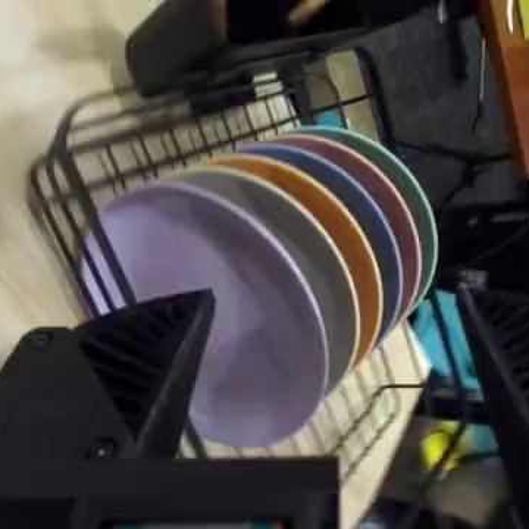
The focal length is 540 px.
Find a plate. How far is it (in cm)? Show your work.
Pixel: (193, 244)
Endpoints: (172, 182), (289, 436)
Apparent size = √((289 − 172)² + (436 − 182)²) = 280 px
True size ≈ 15.6 cm
Depth = focal length × true size / apparent size = 540 × 15.6 / 280 = 30.1 cm
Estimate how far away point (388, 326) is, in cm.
36.6
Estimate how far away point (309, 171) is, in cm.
33.6
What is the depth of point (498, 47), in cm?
136.3
